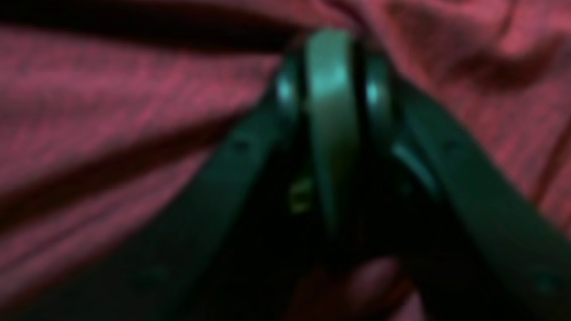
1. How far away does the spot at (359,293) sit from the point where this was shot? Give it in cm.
10.4
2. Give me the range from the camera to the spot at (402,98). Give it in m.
0.093
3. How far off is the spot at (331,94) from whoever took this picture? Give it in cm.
8.9
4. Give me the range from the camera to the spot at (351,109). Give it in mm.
90
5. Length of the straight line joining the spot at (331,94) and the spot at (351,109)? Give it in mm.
5
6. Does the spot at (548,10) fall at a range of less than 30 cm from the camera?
Yes
